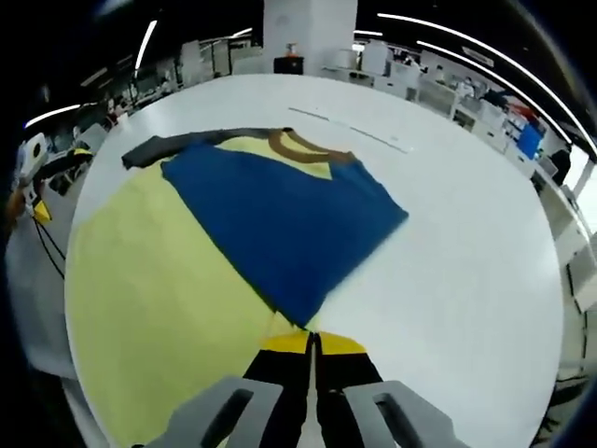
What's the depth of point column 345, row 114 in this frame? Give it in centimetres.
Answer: It's about 37.9 centimetres away.
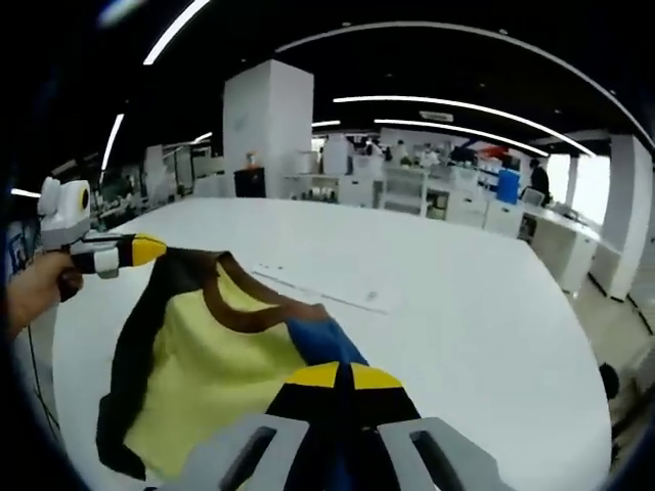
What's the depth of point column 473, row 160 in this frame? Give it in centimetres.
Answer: It's about 427.0 centimetres away.
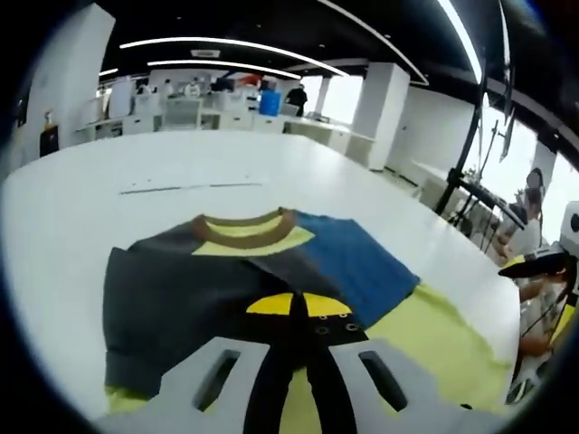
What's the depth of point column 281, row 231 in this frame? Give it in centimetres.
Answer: It's about 24.5 centimetres away.
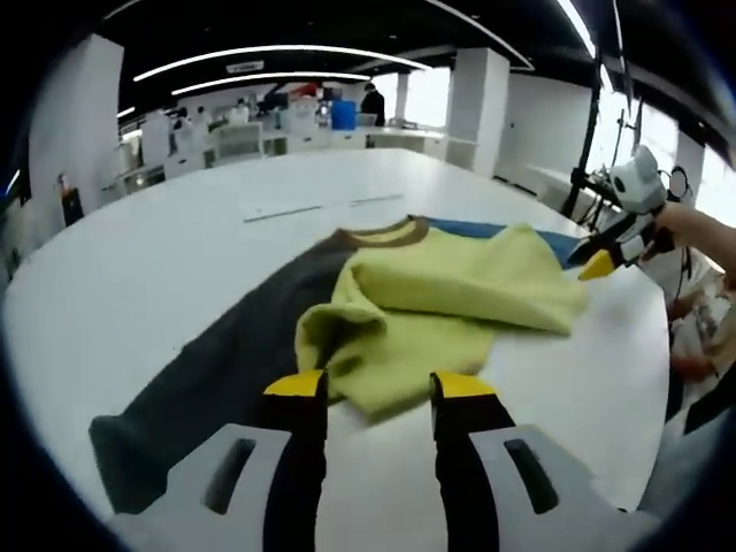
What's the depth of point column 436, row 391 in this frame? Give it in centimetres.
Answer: It's about 9.4 centimetres away.
